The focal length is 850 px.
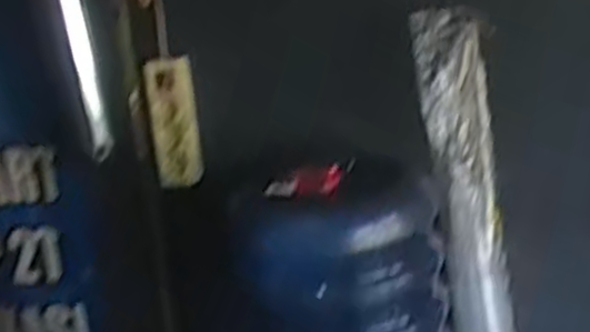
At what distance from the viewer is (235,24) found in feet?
3.944

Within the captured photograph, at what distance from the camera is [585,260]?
1.129m

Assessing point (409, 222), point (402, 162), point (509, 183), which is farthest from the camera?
point (402, 162)

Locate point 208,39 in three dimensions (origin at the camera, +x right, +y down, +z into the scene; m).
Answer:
(-0.123, -0.180, 1.205)

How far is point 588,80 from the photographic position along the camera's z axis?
106.2 cm

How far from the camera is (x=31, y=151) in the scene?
129.8 centimetres

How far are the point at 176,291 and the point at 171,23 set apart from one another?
406 millimetres

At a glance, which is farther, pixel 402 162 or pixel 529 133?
pixel 402 162

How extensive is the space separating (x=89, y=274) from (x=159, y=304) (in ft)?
0.436

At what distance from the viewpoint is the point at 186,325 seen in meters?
1.324

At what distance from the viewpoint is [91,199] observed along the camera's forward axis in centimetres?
126.5

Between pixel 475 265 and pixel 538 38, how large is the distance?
0.969 ft

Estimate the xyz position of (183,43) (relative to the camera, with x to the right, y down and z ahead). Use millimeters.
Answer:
(-158, -174, 1202)

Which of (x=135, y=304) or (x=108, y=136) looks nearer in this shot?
(x=108, y=136)

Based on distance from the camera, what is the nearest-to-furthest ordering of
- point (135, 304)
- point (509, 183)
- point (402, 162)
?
point (509, 183), point (402, 162), point (135, 304)

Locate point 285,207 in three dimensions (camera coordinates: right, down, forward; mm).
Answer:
(-13, 52, 1066)

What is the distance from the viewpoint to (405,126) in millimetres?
1234

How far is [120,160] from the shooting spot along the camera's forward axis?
4.015 ft

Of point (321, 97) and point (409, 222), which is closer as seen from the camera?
point (409, 222)

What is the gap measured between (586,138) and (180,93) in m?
0.547

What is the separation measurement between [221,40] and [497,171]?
42.4 cm

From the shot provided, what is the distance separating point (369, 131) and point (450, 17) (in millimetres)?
224

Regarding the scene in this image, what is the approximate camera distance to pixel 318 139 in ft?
3.939
